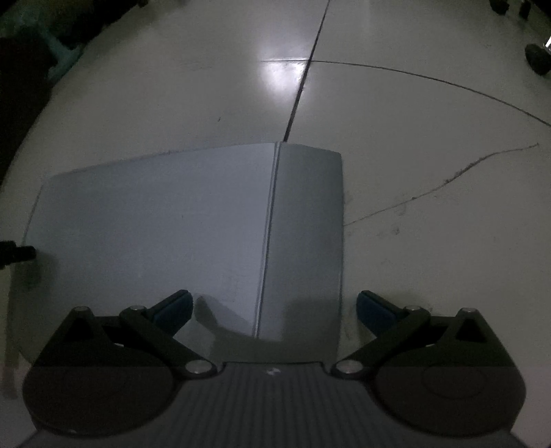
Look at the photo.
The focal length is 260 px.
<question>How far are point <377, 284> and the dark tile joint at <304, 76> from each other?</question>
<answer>204 millimetres</answer>
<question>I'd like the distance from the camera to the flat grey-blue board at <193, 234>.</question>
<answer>153 millimetres</answer>
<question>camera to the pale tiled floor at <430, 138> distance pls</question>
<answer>173 millimetres</answer>
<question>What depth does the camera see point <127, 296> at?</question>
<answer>147 millimetres</answer>
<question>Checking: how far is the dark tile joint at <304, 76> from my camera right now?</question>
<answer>219 millimetres</answer>
